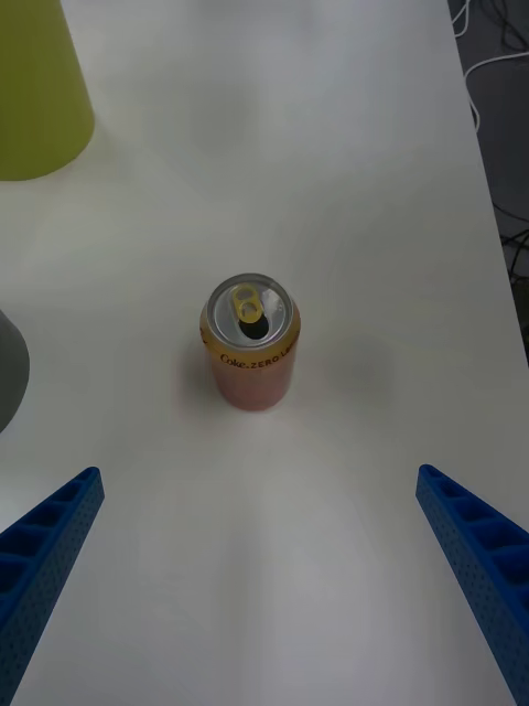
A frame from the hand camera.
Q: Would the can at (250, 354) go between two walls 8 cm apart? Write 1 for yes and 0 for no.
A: 1
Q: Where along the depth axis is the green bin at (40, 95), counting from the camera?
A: 41.6 cm.
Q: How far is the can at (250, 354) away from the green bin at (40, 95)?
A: 36.1 cm.
